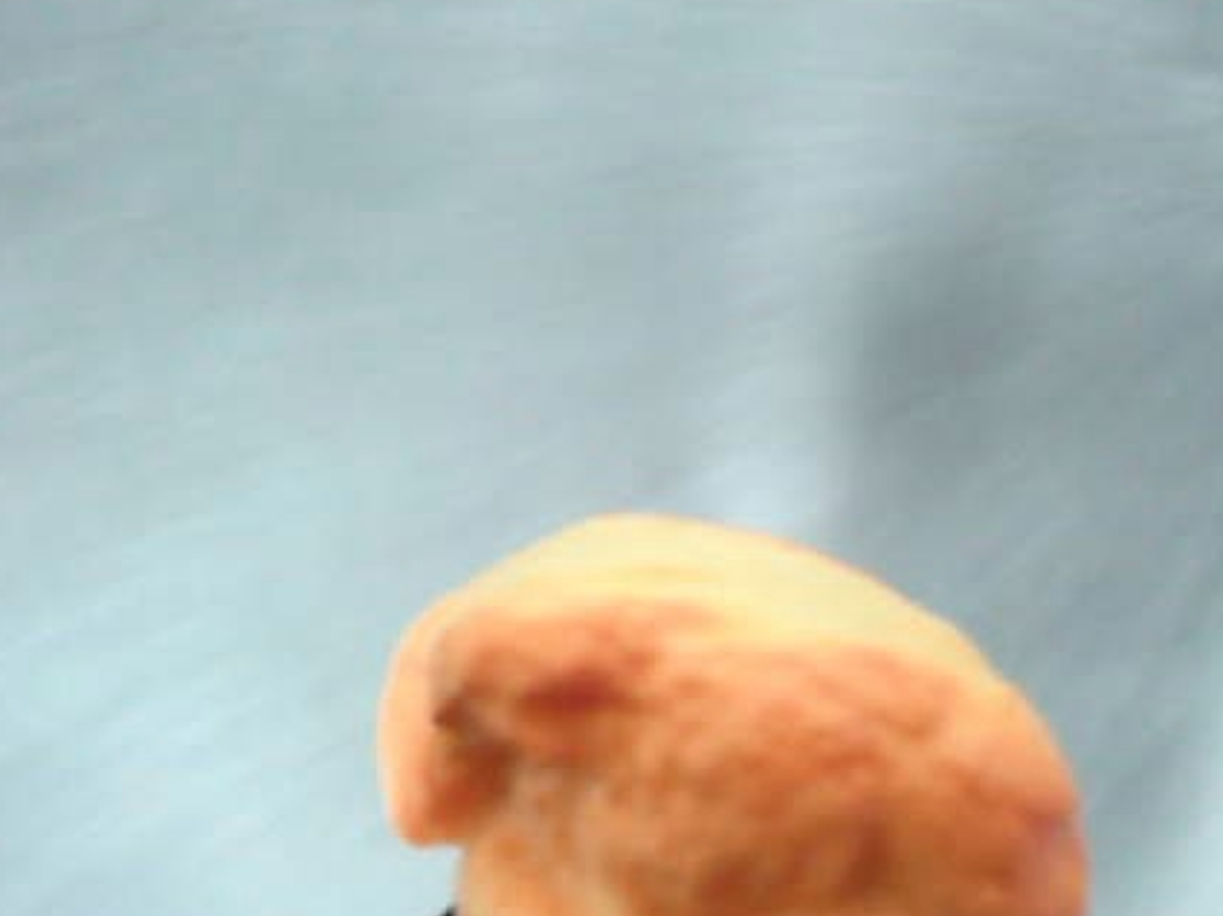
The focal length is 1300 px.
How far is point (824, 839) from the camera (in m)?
0.079
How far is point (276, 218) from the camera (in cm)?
19.2
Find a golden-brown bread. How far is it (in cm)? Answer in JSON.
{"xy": [740, 879], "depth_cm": 7.9}
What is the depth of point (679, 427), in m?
0.185
